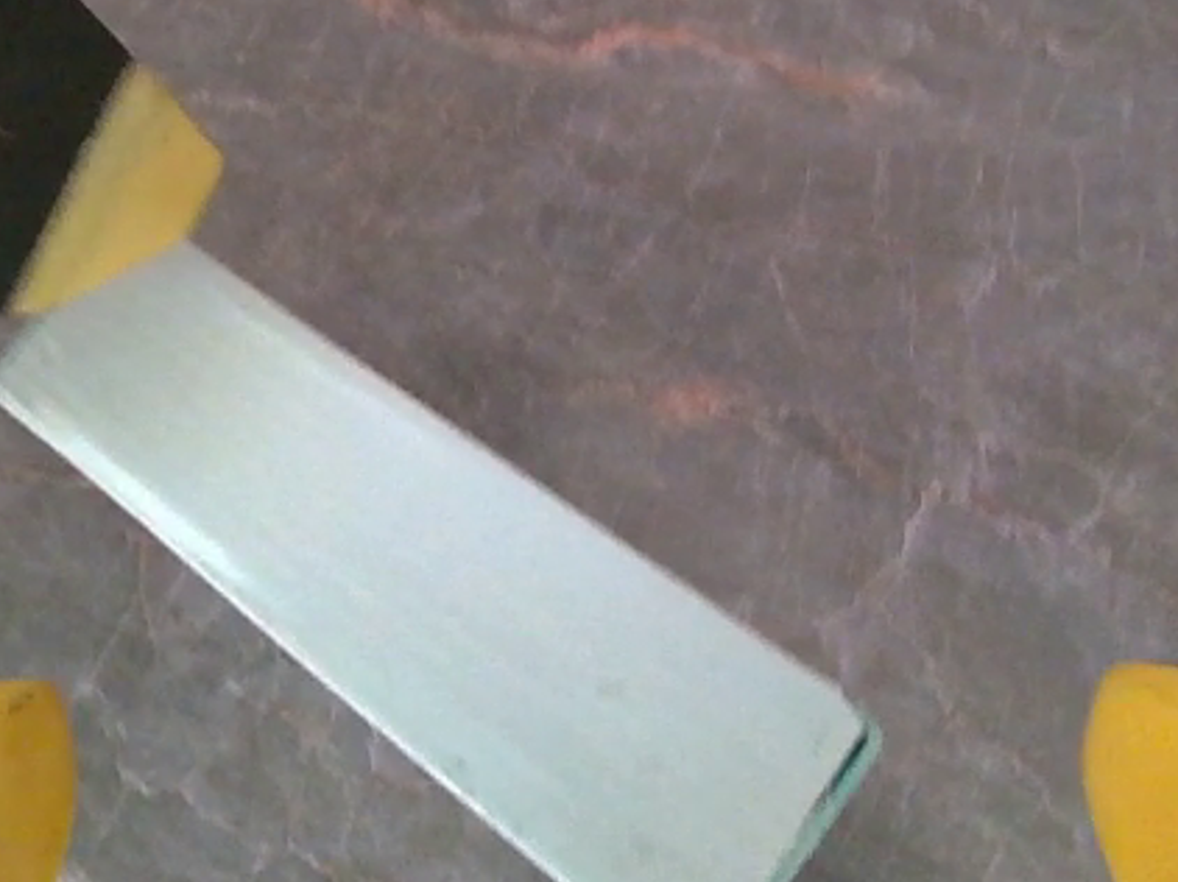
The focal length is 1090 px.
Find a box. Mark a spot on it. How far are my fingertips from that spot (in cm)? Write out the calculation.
Where the fingertips would meet: pixel (573, 725), depth ≈ 9.3 cm
Box: pixel (448, 618), depth ≈ 15.5 cm
Forward = object depth − fingertip depth = 15.5 − 9.3 = 6.2 cm
Right of the fingertips ≈ -1.8 cm
Down from the fingertips ≈ 0.8 cm
Distance = √(forward² + right² + down²) = √(6.2² + (-1.8)² + 0.8²) = 6.5 cm
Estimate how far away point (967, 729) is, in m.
0.234
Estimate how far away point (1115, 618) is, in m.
0.238
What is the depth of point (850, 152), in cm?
29.3
